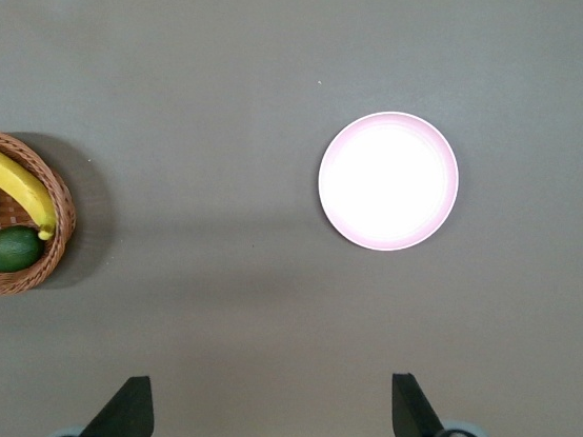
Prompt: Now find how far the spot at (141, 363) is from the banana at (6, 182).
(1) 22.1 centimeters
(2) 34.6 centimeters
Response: (2)

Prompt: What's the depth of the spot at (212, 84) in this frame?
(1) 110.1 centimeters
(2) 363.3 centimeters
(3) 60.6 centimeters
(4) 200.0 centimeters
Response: (3)

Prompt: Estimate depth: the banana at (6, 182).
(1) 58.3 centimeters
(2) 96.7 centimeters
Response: (1)

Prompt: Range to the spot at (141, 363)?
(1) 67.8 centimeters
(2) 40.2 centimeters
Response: (1)

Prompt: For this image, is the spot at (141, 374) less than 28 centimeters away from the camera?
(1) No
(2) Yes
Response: (1)

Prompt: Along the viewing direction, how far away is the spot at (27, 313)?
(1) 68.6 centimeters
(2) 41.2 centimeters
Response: (1)

